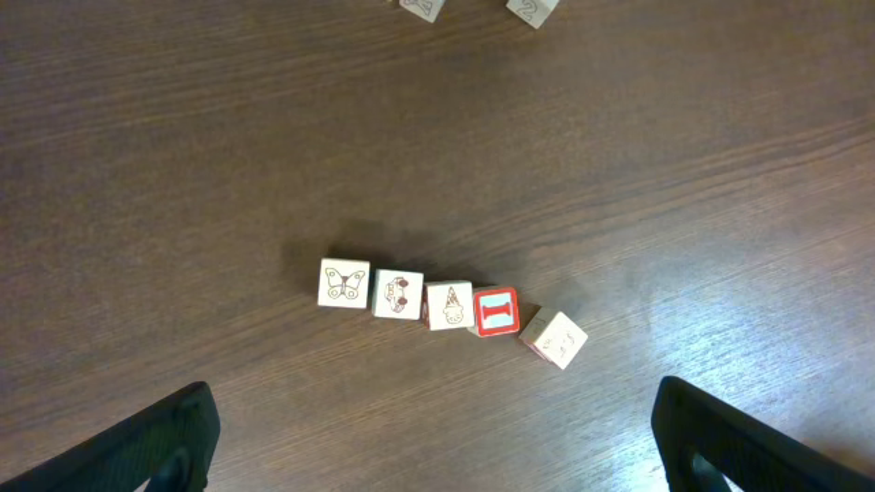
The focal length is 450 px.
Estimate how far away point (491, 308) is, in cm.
29.9
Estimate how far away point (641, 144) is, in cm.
36.1
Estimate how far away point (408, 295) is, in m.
0.289
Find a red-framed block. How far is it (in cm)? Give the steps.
Location: (498, 313)
Endpoints: (494, 289), (499, 334)
Apparent size = √((499 - 494)² + (334 - 289)²) = 45 px
Actual size ≈ 3.1 cm
Distance from the camera = focal length · actual size / apparent size = 450 · 3.1 / 45 = 31.0 cm
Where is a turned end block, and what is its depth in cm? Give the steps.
Location: (555, 339)
Endpoints: (532, 319), (576, 353)
Apparent size = √((576 - 532)² + (353 - 319)²) = 56 px
Actual size ≈ 3.9 cm
Distance from the camera = focal length · actual size / apparent size = 450 · 3.9 / 56 = 31.3 cm
